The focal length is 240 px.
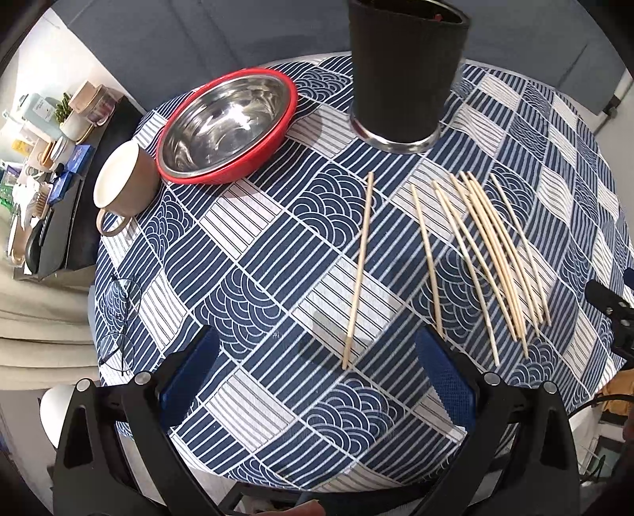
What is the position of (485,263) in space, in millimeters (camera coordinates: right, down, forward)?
(177, 5, 212)

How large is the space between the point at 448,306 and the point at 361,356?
9.9cm

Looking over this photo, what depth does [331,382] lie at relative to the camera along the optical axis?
8.39 inches

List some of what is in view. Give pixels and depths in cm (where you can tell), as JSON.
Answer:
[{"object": "red basin", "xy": [226, 123], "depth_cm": 27.0}, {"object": "cluttered shelf", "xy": [47, 158]}, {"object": "blue-and-white patterned tablecloth", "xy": [253, 246], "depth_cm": 25.3}, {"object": "tall black holder", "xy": [403, 71], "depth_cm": 14.6}, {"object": "beige mug", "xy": [123, 182], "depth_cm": 22.7}]

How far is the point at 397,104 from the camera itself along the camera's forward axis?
0.613 ft

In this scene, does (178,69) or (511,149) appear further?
(178,69)

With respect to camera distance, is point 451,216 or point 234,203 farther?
point 234,203

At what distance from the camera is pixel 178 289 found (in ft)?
0.833

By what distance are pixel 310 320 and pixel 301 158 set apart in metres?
0.180

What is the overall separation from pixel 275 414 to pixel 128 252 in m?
0.294

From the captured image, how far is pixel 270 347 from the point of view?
228 millimetres

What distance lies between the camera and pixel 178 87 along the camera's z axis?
1.067ft

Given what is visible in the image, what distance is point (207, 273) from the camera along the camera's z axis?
0.253m

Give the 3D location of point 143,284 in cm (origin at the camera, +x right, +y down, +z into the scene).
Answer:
(-22.8, 3.5, 26.3)

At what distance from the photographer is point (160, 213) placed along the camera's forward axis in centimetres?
28.2

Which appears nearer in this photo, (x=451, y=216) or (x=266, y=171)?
(x=451, y=216)

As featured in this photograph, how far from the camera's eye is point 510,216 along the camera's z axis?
8.68 inches

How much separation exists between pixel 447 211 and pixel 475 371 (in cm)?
20.3
